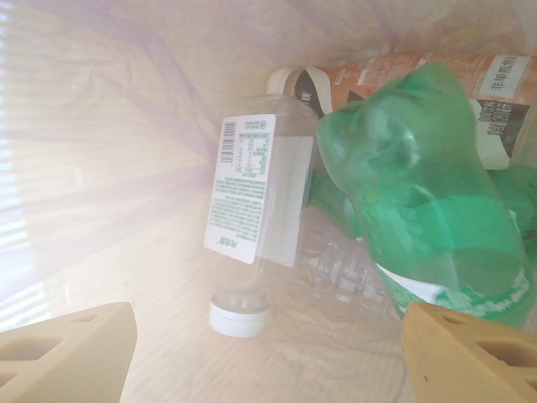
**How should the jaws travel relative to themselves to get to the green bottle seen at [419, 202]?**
Right by 0.057 meters, then up by 0.016 meters, then forward by 0.042 meters.

